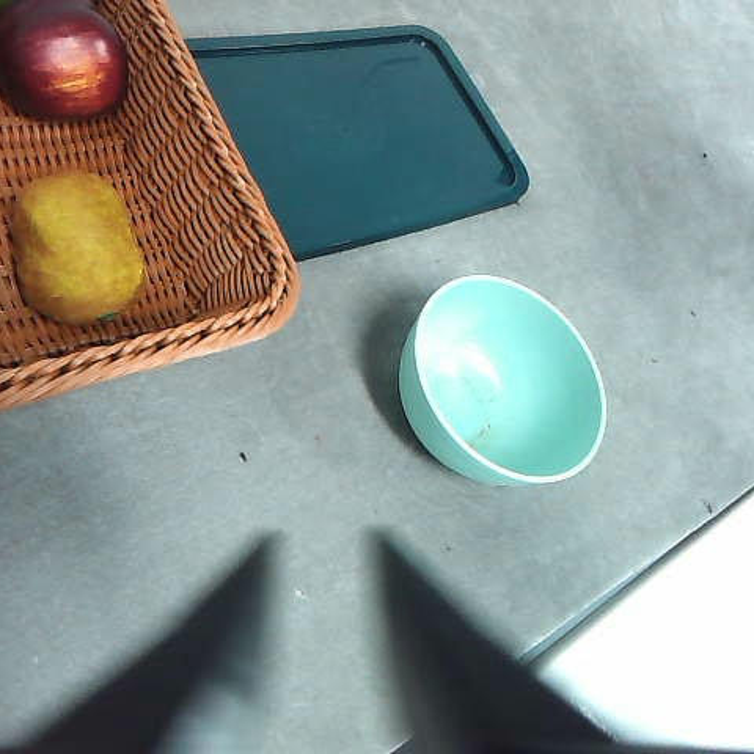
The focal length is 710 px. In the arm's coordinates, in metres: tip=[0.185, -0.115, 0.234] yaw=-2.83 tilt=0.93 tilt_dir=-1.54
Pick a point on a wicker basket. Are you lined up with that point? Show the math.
Wicker basket: at (222, 297)
Where the gripper would land if it went straight down: (151, 695)
Error right in the image ≈ 0.008 m
Error up in the image ≈ 0.179 m
Image right, in the arm's axes = (cos(yaw), sin(yaw)) = (cos(-2.83), sin(-2.83)) = (-0.952, -0.307)
Image up, in the arm's axes = (-sin(yaw), cos(yaw)) = (0.307, -0.952)
Move = error right × image right + error up × image up = 0.008 × (-0.952, -0.307) + 0.179 × (0.307, -0.952) = (0.047, -0.173) m
Target = tip + move = (0.185, -0.115) + (0.047, -0.173) = (0.232, -0.288) m
Distance to move = √(0.047² + (-0.173)²) = 0.179 m
Lined up (within 0.02 m)? 0.179 ≥ 0.02, so no
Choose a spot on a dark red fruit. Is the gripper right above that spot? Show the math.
Dark red fruit: at (62, 58)
Where the gripper would land if it went straight down: (151, 695)
Error right in the image ≈ -0.085 m
Error up in the image ≈ 0.266 m
Image right, in the arm's axes = (cos(yaw), sin(yaw)) = (cos(-2.83), sin(-2.83)) = (-0.952, -0.307)
Image up, in the arm's axes = (-sin(yaw), cos(yaw)) = (0.307, -0.952)
Move = error right × image right + error up × image up = -0.085 × (-0.952, -0.307) + 0.266 × (0.307, -0.952) = (0.163, -0.227) m
Target = tip + move = (0.185, -0.115) + (0.163, -0.227) = (0.348, -0.342) m
Distance to move = √(0.163² + (-0.227)²) = 0.279 m
Lined up (within 0.02 m)? 0.279 ≥ 0.02, so no
